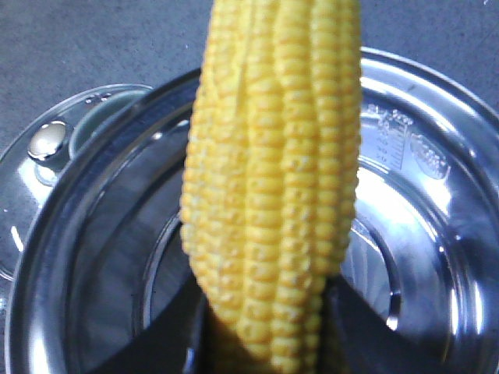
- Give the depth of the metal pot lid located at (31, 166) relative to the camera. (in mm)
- The metal pot lid located at (31, 166) sits about 413 millimetres away.
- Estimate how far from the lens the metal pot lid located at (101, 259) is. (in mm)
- About 221 millimetres.
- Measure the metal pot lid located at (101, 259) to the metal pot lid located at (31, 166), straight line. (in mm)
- Close to 251 millimetres.
